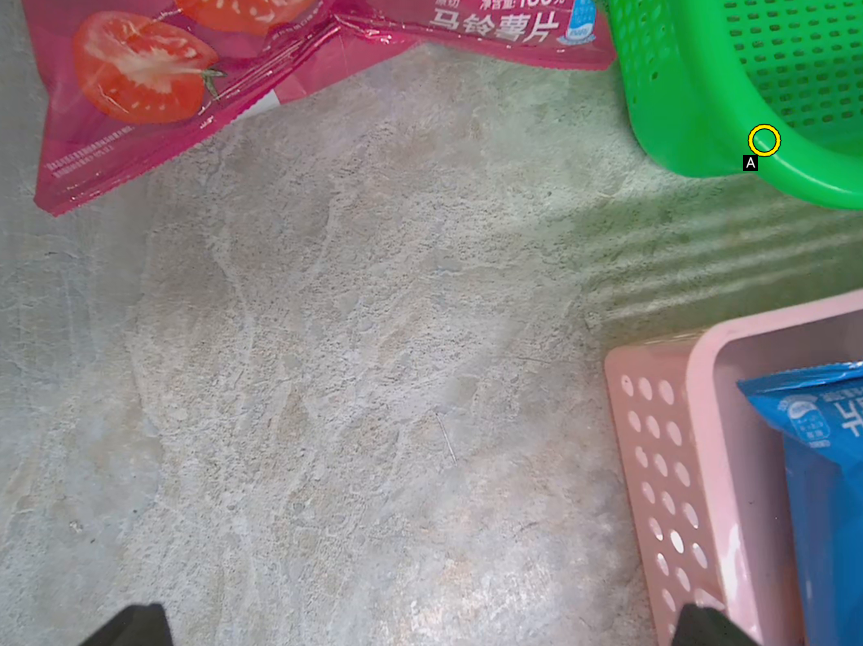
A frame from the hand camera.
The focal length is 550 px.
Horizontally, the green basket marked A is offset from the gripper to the right.
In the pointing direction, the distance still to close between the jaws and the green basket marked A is 10.4cm.
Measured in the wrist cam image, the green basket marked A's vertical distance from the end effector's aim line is 5.7cm up.
